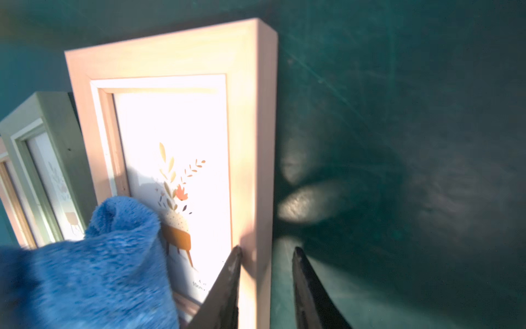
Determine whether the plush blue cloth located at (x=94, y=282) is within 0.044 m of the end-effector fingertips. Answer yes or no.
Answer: no
